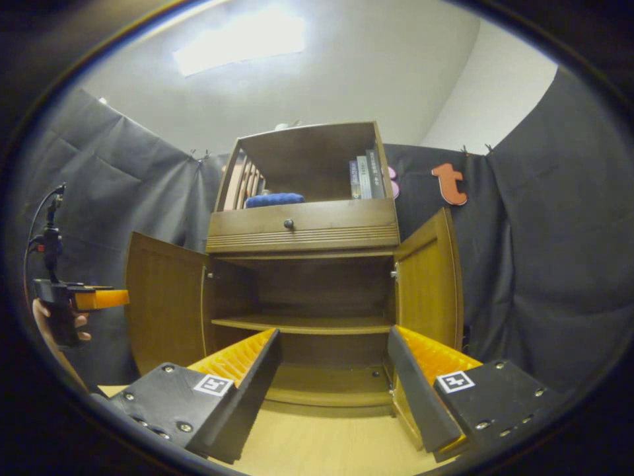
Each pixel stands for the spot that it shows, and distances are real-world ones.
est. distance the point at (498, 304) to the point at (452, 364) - 101.9 cm
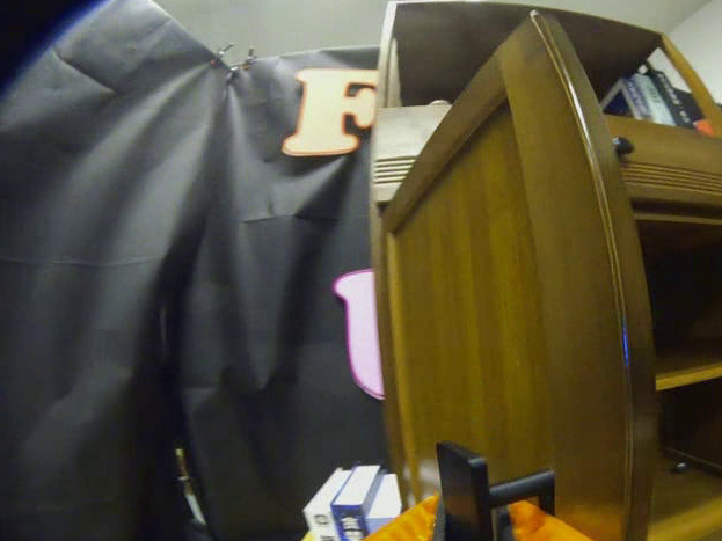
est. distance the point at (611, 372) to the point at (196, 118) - 87.2 cm
